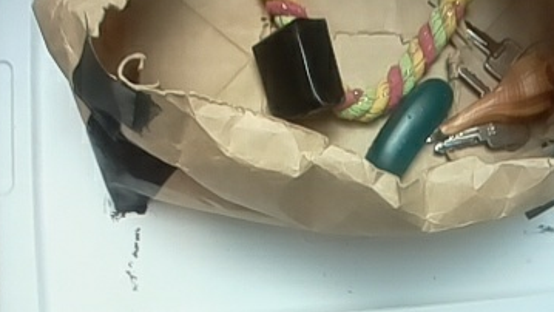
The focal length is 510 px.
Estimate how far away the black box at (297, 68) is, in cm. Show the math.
Real span ≈ 4.7 cm
Opposite edges: (286, 25), (310, 114)
Span in the image = √((310 − 286)² + (114 − 25)²) = 92 px
Distance from the camera = focal length × real span ÷ span in the image = 510 × 4.7 ÷ 92 = 26.1 cm
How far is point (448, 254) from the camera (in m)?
0.295
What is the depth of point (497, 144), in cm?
28.8
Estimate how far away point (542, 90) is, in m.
0.269
